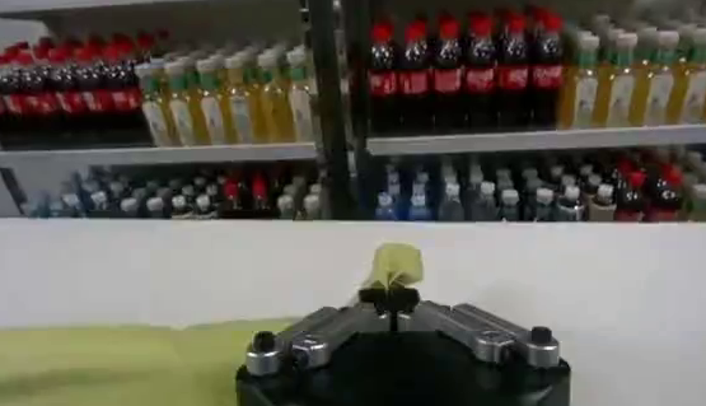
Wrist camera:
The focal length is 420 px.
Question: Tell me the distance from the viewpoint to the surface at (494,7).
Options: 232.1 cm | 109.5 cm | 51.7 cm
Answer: 109.5 cm

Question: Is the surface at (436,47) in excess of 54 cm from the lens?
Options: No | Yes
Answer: Yes

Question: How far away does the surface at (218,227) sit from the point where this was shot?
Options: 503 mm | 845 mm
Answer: 503 mm

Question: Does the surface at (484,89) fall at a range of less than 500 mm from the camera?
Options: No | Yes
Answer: No

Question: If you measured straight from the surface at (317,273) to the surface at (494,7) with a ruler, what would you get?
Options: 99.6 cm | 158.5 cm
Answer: 99.6 cm

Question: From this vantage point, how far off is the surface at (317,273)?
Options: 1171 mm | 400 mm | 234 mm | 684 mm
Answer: 400 mm

